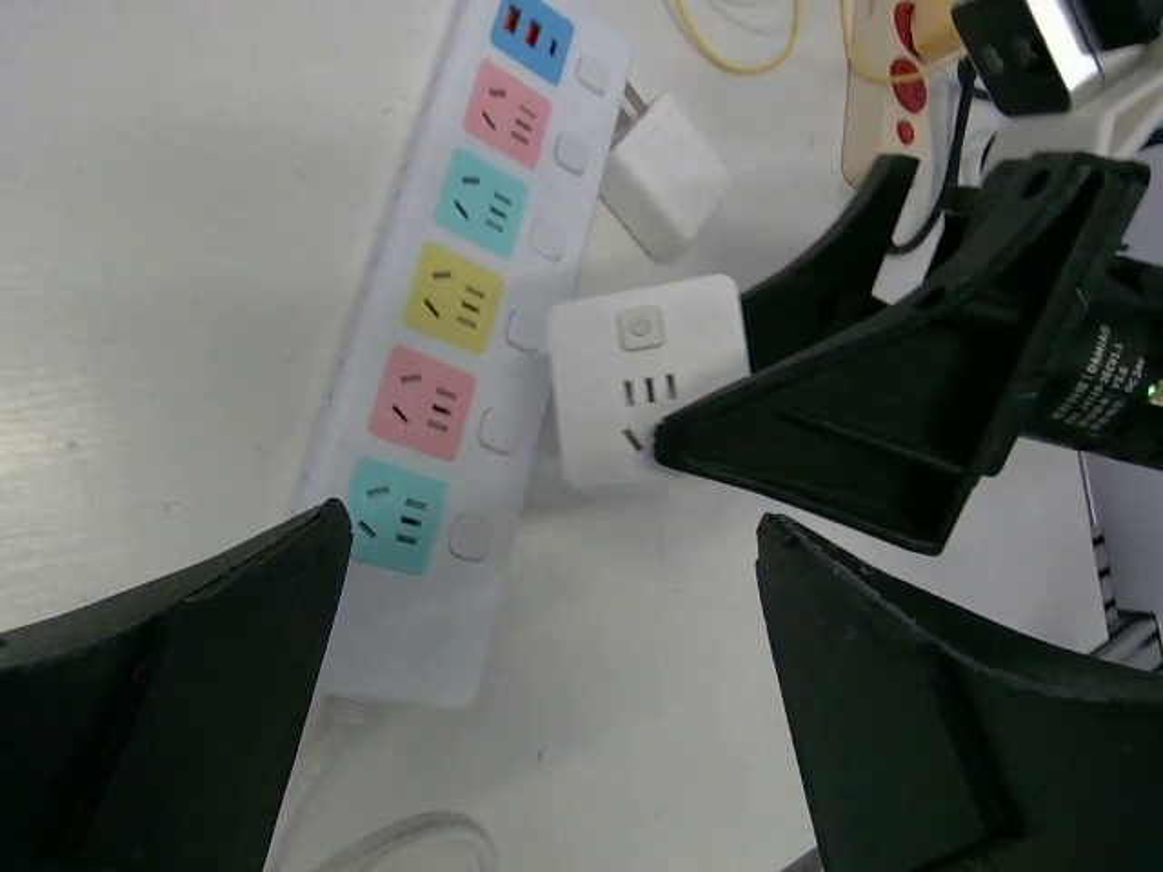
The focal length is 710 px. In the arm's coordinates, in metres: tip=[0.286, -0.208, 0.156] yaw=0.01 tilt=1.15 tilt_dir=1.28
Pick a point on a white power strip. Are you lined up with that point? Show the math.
White power strip: pixel (426, 436)
Spot straight below the gripper: (377, 539)
Gap right in the picture ≈ 0.015 m
Gap up in the picture ≈ 0.037 m
Picture right, in the arm's axes = (cos(yaw), sin(yaw)) = (cos(0.01), sin(0.01)) = (1.000, 0.010)
Picture up, in the arm's axes = (-sin(yaw), cos(yaw)) = (-0.010, 1.000)
Move = gap right * picture right + gap up * picture up = 0.015 * (1.000, 0.010) + 0.037 * (-0.010, 1.000) = (0.015, 0.037) m
Goal = tip + move = (0.286, -0.208) + (0.015, 0.037) = (0.301, -0.171) m
Distance to move = sqrt(0.015^2 + 0.037^2) = 0.040 m
Lined up (within 0.02 m)? 0.040 >= 0.02, so no
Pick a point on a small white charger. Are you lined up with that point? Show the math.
Small white charger: pixel (664, 182)
Spot straight below the gripper: (377, 539)
Gap right in the picture ≈ 0.121 m
Gap up in the picture ≈ 0.167 m
Picture right, in the arm's axes = (cos(yaw), sin(yaw)) = (cos(0.01), sin(0.01)) = (1.000, 0.010)
Picture up, in the arm's axes = (-sin(yaw), cos(yaw)) = (-0.010, 1.000)
Move = gap right * picture right + gap up * picture up = 0.121 * (1.000, 0.010) + 0.167 * (-0.010, 1.000) = (0.119, 0.168) m
Goal = tip + move = (0.286, -0.208) + (0.119, 0.168) = (0.405, -0.040) m
Distance to move = sqrt(0.119^2 + 0.168^2) = 0.206 m
Lined up (within 0.02 m)? 0.206 >= 0.02, so no
